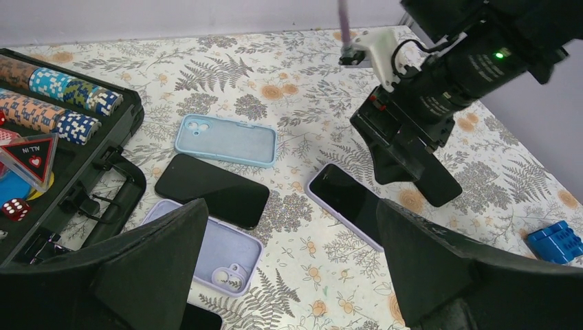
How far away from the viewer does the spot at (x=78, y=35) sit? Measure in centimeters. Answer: 52.0 centimeters
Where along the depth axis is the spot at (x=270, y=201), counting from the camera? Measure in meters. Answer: 0.429 meters
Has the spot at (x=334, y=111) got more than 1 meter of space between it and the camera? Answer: no
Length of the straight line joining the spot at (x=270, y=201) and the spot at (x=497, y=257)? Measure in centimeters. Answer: 36.6 centimeters
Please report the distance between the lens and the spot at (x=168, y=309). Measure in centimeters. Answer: 10.7 centimeters
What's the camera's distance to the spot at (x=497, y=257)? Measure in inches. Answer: 2.9 inches
